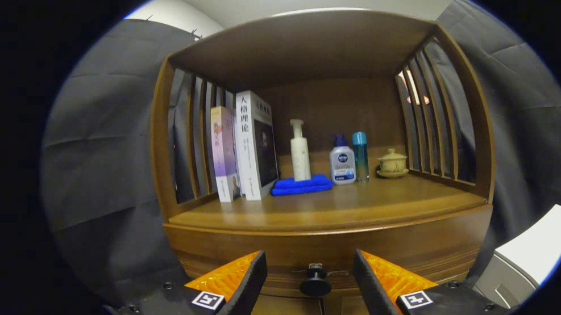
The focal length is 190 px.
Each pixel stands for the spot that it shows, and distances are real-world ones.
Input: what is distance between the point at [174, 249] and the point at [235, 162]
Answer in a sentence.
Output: From the point at [174, 249] to the point at [235, 162] it is 0.255 m.
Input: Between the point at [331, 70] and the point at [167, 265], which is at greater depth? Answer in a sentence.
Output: Out of the point at [331, 70] and the point at [167, 265], the one further from the camera is the point at [167, 265].
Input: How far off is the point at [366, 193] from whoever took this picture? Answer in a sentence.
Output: The distance between the lens and the point at [366, 193] is 0.319 m.
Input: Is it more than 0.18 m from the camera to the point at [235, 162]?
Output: yep
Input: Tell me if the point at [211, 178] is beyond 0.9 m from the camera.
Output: nope
